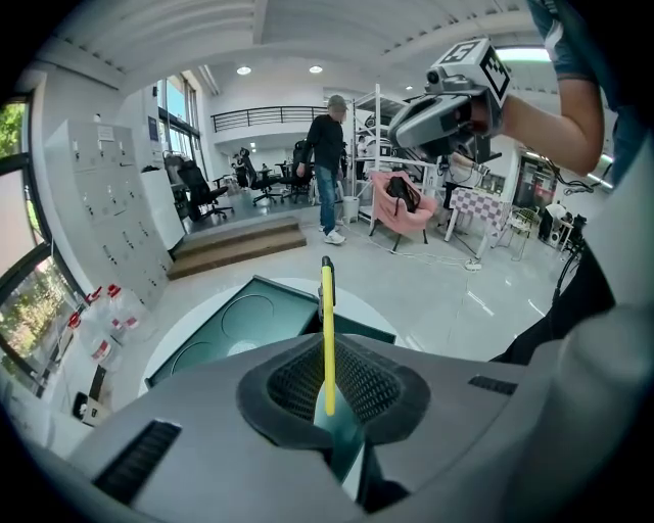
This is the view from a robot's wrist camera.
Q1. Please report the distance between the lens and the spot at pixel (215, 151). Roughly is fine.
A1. Approx. 4.2m.

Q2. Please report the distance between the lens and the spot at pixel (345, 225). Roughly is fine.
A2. Approx. 2.7m.

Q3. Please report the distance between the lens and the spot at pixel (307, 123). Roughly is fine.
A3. Approx. 4.7m.

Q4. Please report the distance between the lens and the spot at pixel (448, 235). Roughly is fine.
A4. Approx. 2.1m.

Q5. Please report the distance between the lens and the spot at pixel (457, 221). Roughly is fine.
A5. Approx. 2.5m.

